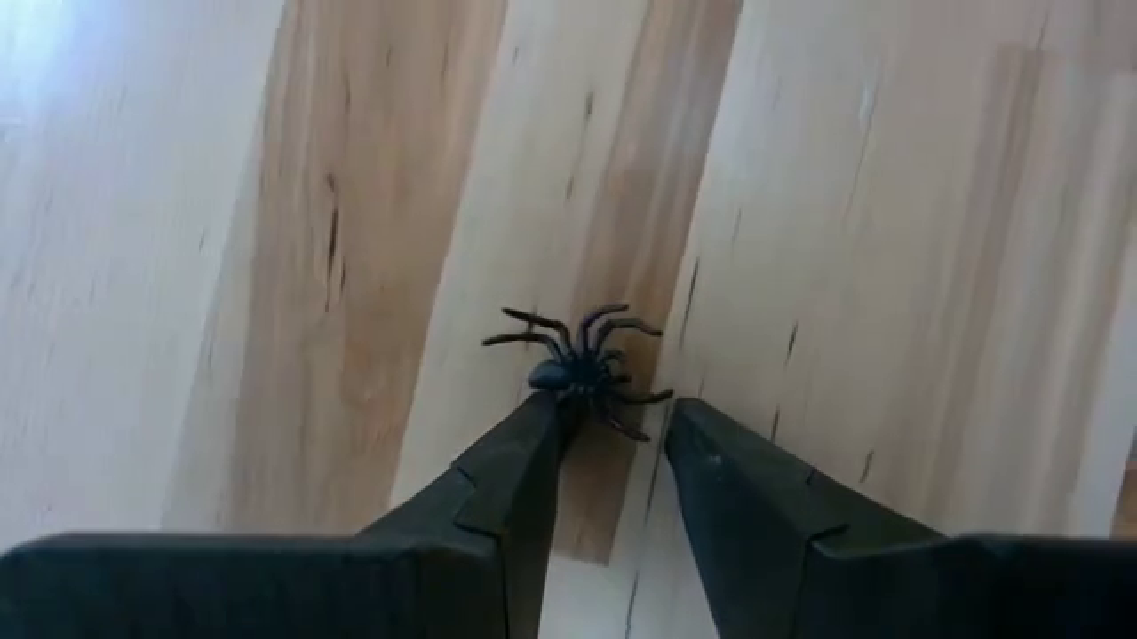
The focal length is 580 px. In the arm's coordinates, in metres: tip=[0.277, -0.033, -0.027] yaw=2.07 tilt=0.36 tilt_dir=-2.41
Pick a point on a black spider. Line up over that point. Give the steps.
Black spider: pixel (578, 370)
Where the gripper would land: (626, 425)
Gap right in the image ~ -0.007 m
Gap up in the image ~ 0.012 m
Image right, in the arm's axes = (cos(yaw), sin(yaw)) = (cos(2.07), sin(2.07)) = (-0.479, 0.878)
Image up, in the arm's axes = (-sin(yaw), cos(yaw)) = (-0.878, -0.479)
Move = gap right * image right + gap up * image up = -0.007 * (-0.479, 0.878) + 0.012 * (-0.878, -0.479) = (-0.007, -0.012) m
Target = tip + move = (0.277, -0.033) + (-0.007, -0.012) = (0.270, -0.045) m
Length of the move = sqrt((-0.007)**2 + (-0.012)**2) = 0.014 m
Lined up before moving (within 0.02 m)? 0.014 < 0.02, so yes
